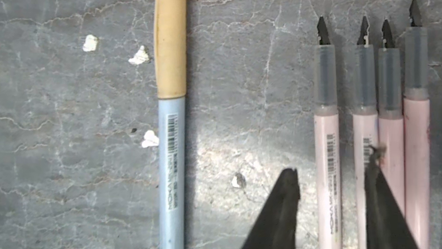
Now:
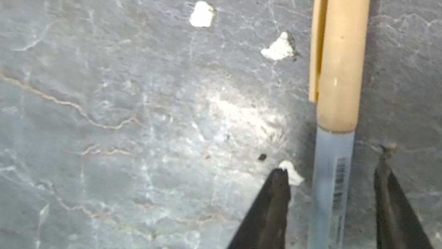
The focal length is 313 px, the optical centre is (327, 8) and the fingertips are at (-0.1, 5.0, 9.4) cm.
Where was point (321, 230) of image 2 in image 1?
[164, 166]
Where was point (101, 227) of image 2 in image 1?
[29, 202]
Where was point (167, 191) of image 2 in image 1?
[72, 166]
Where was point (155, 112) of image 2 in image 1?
[63, 113]
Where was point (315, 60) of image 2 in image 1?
[157, 58]
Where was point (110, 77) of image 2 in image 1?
[32, 95]
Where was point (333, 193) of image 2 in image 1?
[168, 138]
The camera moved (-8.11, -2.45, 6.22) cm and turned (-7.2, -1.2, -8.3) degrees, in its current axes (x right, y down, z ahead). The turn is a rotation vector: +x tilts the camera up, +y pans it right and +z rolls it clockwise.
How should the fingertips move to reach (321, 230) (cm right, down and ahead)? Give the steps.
In image 1: (164, 166)
Lens distortion: small
Without the rotation = (164, 166) rotated by (7.2, 1.2, 8.3) degrees = (163, 95)
Disparity in x = 163 − 321 = -158 px
Pixels from centre = 163 − 327 = -164 px
Depth = (focal length × move right − pixels from centre × move ahead) / disparity = (313 × (-8.11) − (-164) × 6.22) / (-158) = (-2538.43 − (-1020.08)) / (-158) = -1518.35 / (-158) = 9.6 cm
Right of the camera ≈ -0.2 cm
Down from the camera ≈ 6.4 cm
From the fingertips = (right, down, depth) − fingertips = (-0.2, 6.4, 9.6) − (-0.1, 5.0, 9.4) = (-0.1, 1.4, 0.2) cm
Between the fingers? maybe
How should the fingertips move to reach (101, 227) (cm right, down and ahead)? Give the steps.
In image 1: (29, 202)
Lens distortion: small
Without the rotation = (29, 202) rotated by (7.2, 1.2, 8.3) degrees = (37, 108)
Disparity in y = 108 − 227 = -119 px
Pixels from centre = 108 − 8 = 100 px
Depth = (focal length × move down − pixels from centre × move ahead) / disparity = (313 × (-2.45) − 100 × 6.22) / (-119) = (-766.85 − 622) / (-119) = -1388.85 / (-119) = 11.7 cm
Right of the camera ≈ -8.5 cm
Down from the camera ≈ 7.7 cm
From the fingertips = (right, down, depth) − fingertips = (-8.5, 7.7, 11.7) − (-0.1, 5.0, 9.4) = (-8.4, 2.7, 2.3) cm
Between the fingers? no
